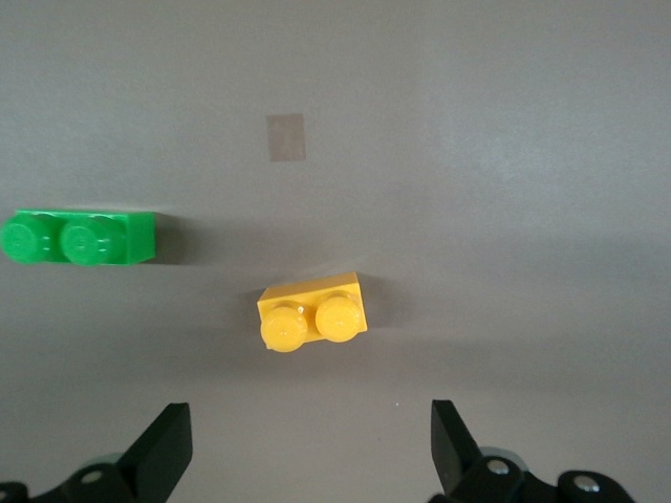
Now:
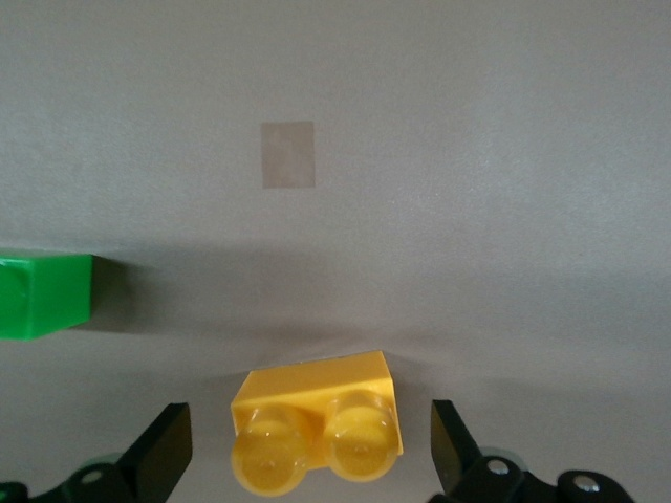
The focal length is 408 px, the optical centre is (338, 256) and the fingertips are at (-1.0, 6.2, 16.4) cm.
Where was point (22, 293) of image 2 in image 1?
[123, 236]
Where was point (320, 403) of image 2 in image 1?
[314, 299]
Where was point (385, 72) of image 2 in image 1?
[351, 77]
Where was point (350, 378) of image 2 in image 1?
[333, 285]
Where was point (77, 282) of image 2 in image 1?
[147, 230]
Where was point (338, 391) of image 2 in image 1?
[325, 292]
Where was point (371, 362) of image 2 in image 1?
[347, 277]
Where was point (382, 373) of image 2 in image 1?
[353, 282]
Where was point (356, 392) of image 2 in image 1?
[336, 292]
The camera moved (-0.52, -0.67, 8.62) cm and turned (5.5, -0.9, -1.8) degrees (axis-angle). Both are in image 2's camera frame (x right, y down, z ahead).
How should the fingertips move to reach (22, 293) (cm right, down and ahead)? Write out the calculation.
Match in image 1: (123, 236)
Lens distortion: small
With the camera's turn undone = (123, 236) rotated by (-5.5, 0.9, 1.8) degrees = (131, 269)
Parallax in x = 131 − 22 = 109 px
Pixels from centre = 131 − 338 = -207 px
Depth = (focal length × move right − pixels from centre × move ahead) ÷ parallax = (408 × (-0.52) − (-207) × 8.62) ÷ 109 = (-212.16 − (-1784.34)) ÷ 109 = 1572.18 ÷ 109 = 14.4 cm
Right of the camera ≈ -11.3 cm
Down from the camera ≈ 1.4 cm
From the fingertips = (right, down, depth) − fingertips = (-11.3, 1.4, 14.4) − (-1.0, 6.2, 16.4) = (-10.3, -4.8, -2.0) cm
Between the fingers? no
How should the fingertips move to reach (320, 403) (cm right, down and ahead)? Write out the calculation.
Match in image 1: (314, 299)
Lens distortion: small
With the camera's turn undone = (314, 299) rotated by (-5.5, 0.9, 1.8) degrees = (318, 338)
Parallax in y = 338 − 403 = -65 px
Pixels from centre = 338 − 256 = 82 px
Depth = (focal length × move down − pixels from centre × move ahead) ÷ parallax = (408 × (-0.67) − 82 × 8.62) ÷ (-65) = (-273.36 − 706.84) ÷ (-65) = -980.2 ÷ (-65) = 15.1 cm
Right of the camera = (x − centre x) × depth ÷ focal length = (320 − 338) × 15.1 ÷ 408 = -0.7 cm
Down from the camera = (y − centre y) × depth ÷ focal length = (403 − 256) × 15.1 ÷ 408 = 5.4 cm
From the fingertips = (right, down, depth) − fingertips = (-0.7, 5.4, 15.1) − (-1.0, 6.2, 16.4) = (0.3, -0.8, -1.3) cm
Between the fingers? yes
